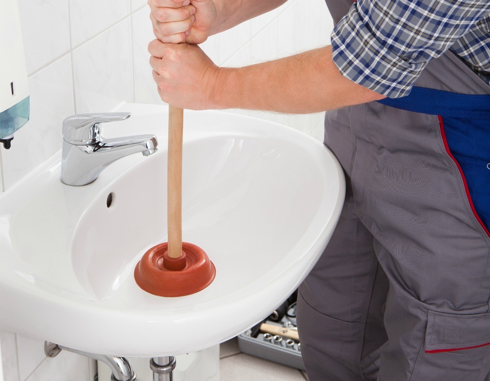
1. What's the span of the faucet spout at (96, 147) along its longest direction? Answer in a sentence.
The span of the faucet spout at (96, 147) along its longest direction is 0.14 m.
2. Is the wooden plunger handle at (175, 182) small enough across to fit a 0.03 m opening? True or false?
True
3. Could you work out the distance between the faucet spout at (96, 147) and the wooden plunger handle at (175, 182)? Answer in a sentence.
The 3D distance between the faucet spout at (96, 147) and the wooden plunger handle at (175, 182) comes to 0.13 m.
